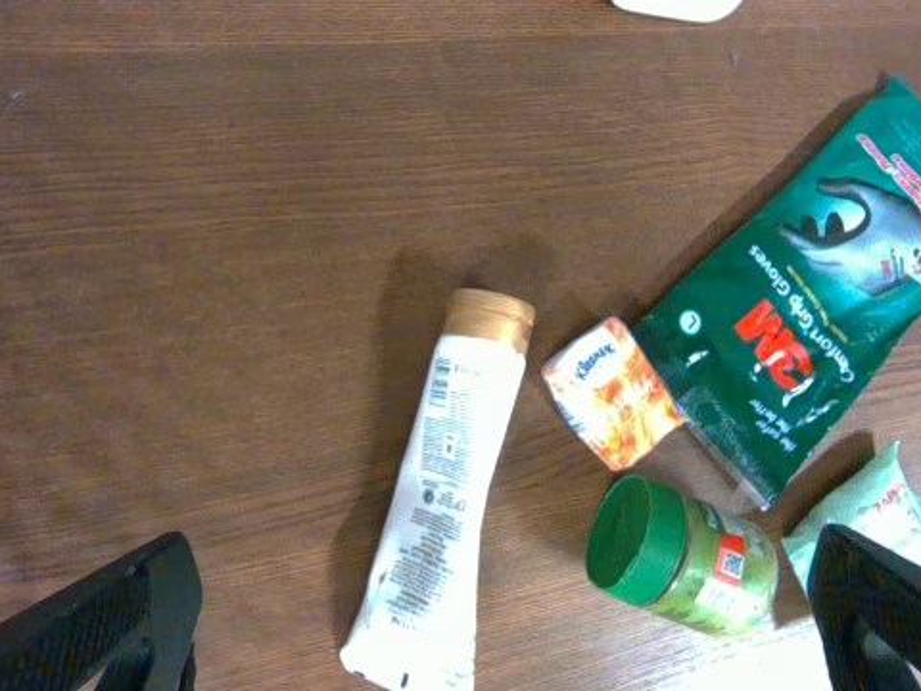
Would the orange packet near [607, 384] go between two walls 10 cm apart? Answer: Yes.
